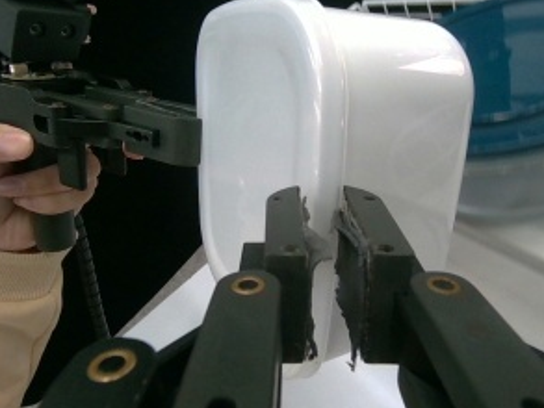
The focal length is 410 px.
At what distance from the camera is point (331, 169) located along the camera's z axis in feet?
0.365

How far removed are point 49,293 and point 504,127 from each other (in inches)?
12.36

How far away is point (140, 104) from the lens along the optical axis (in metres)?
0.212

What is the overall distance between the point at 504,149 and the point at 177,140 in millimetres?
147

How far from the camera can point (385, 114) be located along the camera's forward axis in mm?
127

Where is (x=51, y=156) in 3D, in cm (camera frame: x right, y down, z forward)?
(-12.6, -2.7, 23.4)

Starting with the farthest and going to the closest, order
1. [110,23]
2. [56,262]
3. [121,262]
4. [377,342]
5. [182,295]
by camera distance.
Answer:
[121,262]
[110,23]
[182,295]
[56,262]
[377,342]

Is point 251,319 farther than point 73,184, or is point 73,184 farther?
point 73,184

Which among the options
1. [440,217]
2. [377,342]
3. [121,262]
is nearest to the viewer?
[377,342]

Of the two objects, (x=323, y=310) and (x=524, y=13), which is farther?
(x=524, y=13)

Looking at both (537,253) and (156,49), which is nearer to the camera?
(537,253)

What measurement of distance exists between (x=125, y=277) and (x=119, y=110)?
1075mm

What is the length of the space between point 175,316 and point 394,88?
526mm

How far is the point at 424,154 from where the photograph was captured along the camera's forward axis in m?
0.146

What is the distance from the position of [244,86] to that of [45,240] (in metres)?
0.184

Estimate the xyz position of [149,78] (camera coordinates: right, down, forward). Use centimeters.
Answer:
(-31.7, -32.5, 105.2)

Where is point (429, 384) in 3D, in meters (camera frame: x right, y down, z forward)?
(0.026, 0.030, 0.066)

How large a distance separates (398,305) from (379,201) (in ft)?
0.099

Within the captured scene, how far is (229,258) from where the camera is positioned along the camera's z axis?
0.641 feet

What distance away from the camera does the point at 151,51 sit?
1028mm

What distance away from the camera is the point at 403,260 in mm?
75

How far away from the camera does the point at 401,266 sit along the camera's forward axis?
75mm

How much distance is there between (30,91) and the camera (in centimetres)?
20.0
